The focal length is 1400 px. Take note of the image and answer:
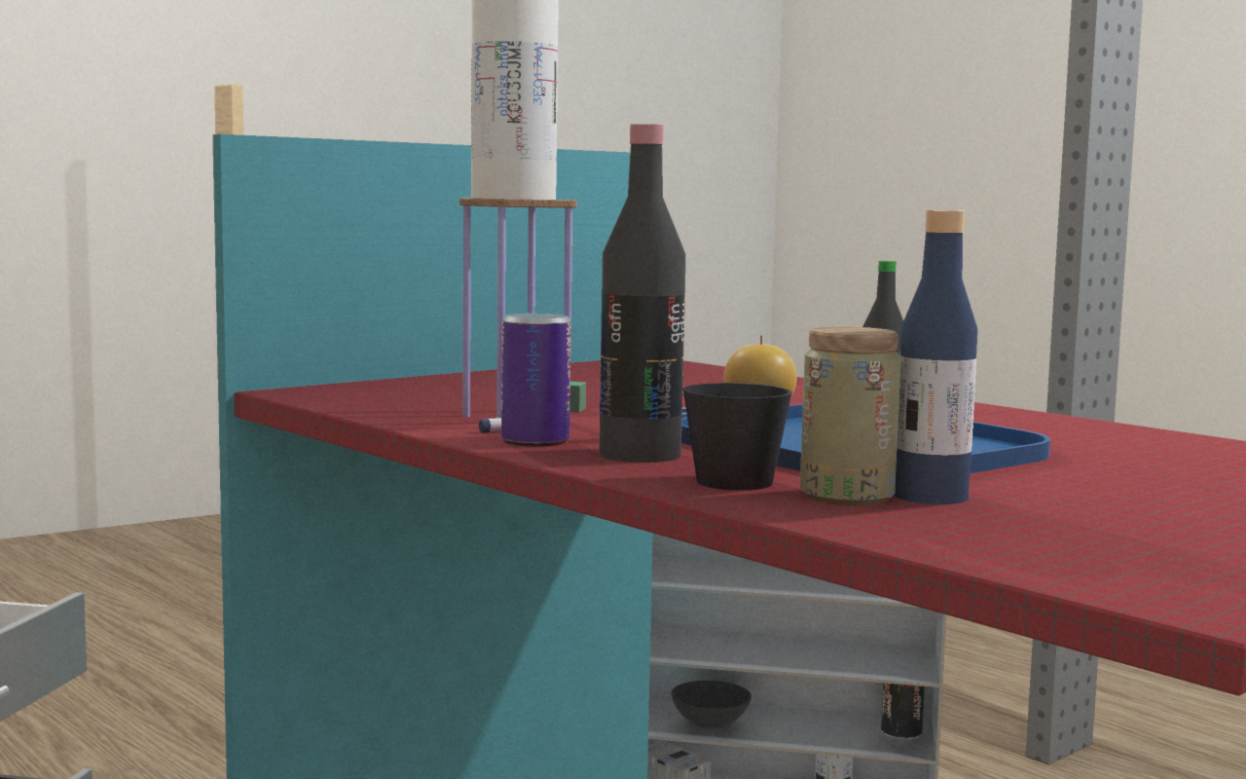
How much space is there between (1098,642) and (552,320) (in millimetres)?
632

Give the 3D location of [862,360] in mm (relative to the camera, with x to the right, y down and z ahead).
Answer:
(185, -22, 1082)

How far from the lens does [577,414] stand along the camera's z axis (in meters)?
1.532

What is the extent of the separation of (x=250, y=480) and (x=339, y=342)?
0.658 ft

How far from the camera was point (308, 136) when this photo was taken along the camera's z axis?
4776mm

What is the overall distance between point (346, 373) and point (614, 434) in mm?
589

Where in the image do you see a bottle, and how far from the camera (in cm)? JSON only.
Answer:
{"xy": [642, 317], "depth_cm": 124.5}

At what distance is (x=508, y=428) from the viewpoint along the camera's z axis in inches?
52.64

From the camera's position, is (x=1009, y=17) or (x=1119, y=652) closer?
(x=1119, y=652)

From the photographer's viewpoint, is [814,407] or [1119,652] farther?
[814,407]

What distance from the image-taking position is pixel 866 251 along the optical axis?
554.9 centimetres

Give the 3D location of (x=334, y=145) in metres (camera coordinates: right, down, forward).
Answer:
(-0.350, -0.295, 1.700)

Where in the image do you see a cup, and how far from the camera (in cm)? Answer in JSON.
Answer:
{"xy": [736, 432], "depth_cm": 113.7}

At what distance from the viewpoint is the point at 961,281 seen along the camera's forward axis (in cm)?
110.9

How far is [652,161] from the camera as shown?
1250 mm

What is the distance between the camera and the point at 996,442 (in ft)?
4.545

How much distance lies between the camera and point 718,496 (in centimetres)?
113.0

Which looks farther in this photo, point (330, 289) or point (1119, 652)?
point (330, 289)

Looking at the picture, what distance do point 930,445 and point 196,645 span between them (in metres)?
2.689
